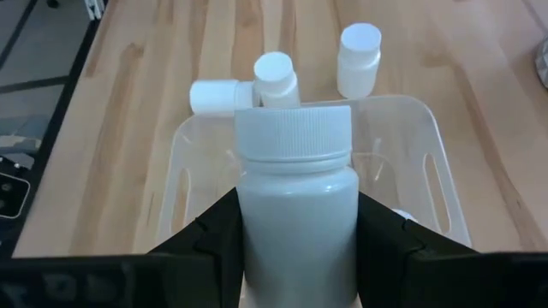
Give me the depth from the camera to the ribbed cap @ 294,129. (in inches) 2.7 inches.
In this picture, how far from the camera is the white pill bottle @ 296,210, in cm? 7.1 centimetres.
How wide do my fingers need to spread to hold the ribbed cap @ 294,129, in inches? 0.5 inches.
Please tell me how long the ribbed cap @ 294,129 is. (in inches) 1.2 inches.
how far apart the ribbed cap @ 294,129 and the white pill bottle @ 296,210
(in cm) 2.0 centimetres.
